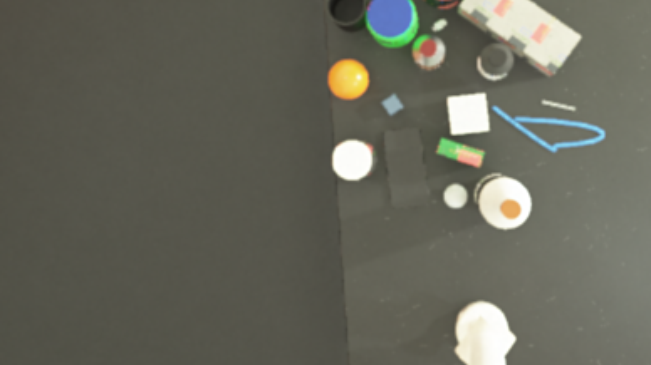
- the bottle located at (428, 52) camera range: 1.35 meters
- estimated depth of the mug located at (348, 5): 1.47 meters
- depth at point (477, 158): 1.37 meters
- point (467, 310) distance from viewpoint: 1.43 meters
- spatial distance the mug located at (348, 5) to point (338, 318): 0.96 meters
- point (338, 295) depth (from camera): 2.15 meters
